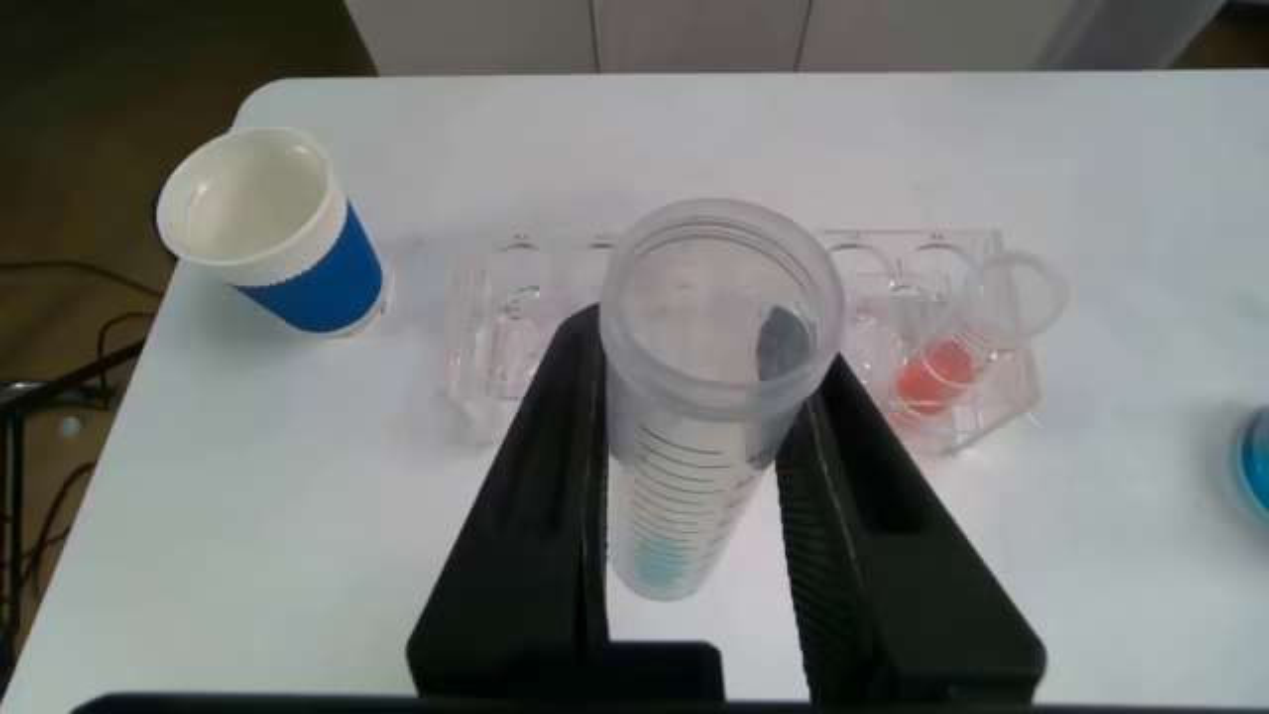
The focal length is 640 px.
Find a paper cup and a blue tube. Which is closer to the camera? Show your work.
Paper cup: pixel (272, 235), depth ≈ 28.7 cm
Blue tube: pixel (706, 397), depth ≈ 8.7 cm
Comparison: 8.7 < 28.7
Closer to the camera: blue tube
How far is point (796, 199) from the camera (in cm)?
37.2
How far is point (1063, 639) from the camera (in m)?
0.273
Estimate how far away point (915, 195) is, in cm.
37.0
